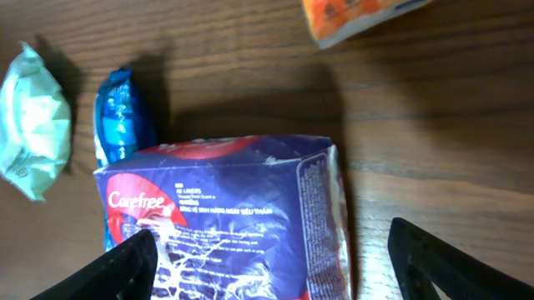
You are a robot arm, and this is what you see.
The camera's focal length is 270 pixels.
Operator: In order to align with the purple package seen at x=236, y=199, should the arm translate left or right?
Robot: left
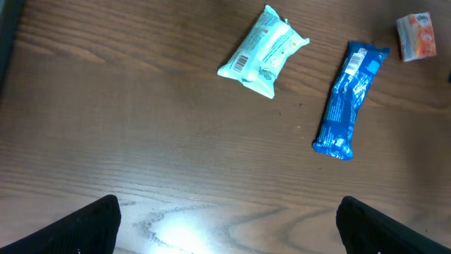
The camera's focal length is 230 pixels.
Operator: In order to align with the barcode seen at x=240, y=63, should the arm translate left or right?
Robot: right
